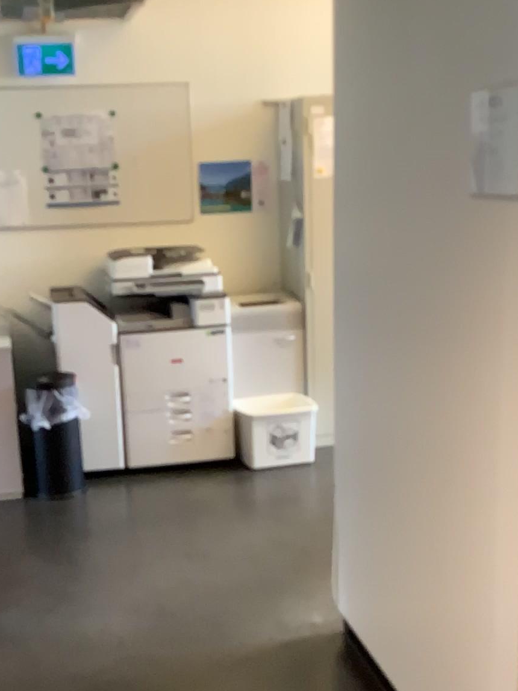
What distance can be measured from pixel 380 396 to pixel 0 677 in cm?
150

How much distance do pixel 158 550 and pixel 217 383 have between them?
126 centimetres

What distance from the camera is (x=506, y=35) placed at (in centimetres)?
189

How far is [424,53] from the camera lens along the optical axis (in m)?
2.28

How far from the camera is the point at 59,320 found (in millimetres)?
4839

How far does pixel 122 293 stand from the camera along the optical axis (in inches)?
191

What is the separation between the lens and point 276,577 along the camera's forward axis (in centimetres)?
366

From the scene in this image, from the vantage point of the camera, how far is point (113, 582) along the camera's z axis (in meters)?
3.64

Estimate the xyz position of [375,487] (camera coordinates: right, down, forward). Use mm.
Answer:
(343, 420, 2830)

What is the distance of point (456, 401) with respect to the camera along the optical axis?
7.32ft

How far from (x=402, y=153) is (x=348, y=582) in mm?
1440

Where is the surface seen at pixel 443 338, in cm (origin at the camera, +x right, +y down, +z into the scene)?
(43, -2, 228)

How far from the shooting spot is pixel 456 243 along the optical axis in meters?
2.18

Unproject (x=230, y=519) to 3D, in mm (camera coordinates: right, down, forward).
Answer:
(-125, 779, 4252)

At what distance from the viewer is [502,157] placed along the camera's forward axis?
195 cm
